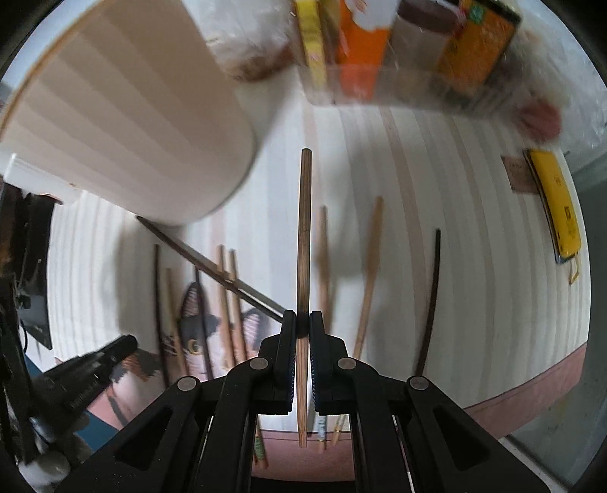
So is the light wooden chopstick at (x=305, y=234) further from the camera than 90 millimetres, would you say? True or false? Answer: True
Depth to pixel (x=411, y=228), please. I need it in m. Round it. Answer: Approximately 0.19 metres.
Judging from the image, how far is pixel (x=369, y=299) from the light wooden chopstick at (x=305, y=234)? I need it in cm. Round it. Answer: About 10 centimetres, straight-line.
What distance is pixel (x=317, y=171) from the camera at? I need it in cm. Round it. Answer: Depth: 21 centimetres.
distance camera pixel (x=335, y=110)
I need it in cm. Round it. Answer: The depth is 21 centimetres.
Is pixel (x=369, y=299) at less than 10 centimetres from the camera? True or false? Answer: False
